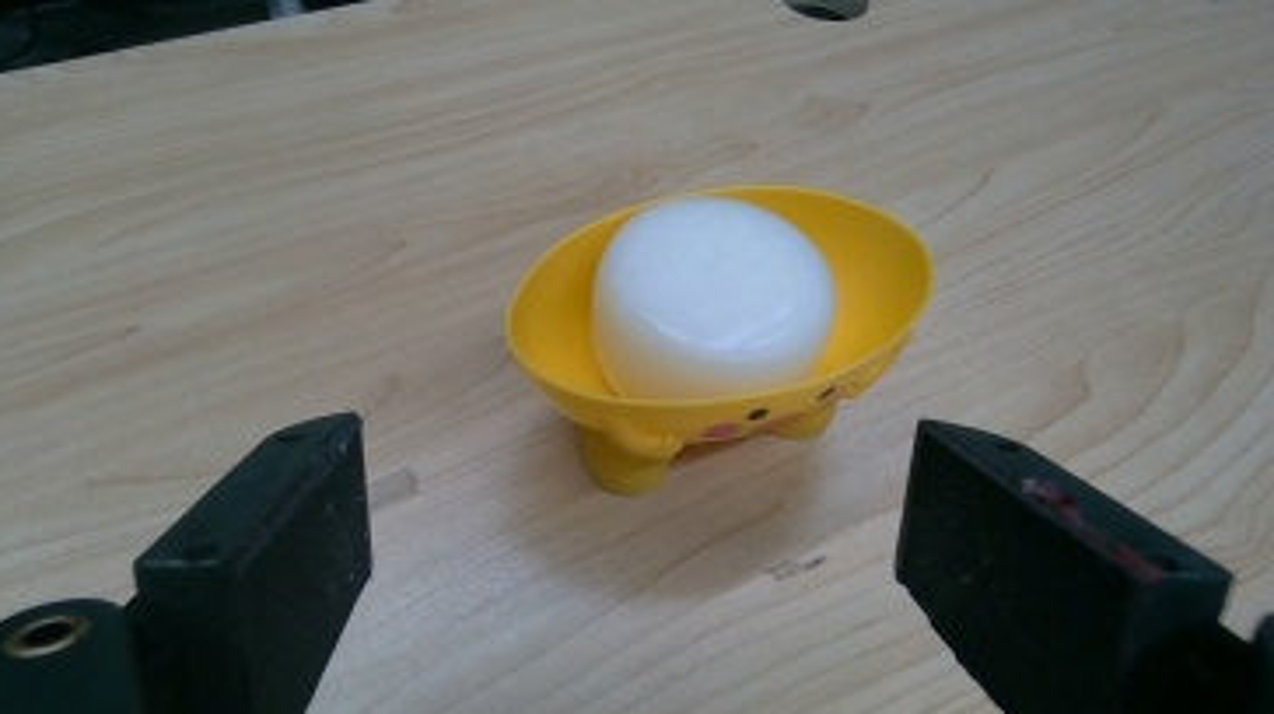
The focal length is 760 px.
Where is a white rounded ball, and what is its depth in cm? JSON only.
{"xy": [712, 299], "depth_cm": 19.5}
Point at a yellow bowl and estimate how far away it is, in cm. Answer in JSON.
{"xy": [887, 264], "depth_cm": 22.8}
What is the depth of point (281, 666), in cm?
7.3
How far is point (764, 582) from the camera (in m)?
0.222
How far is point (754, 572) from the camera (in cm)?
22.3
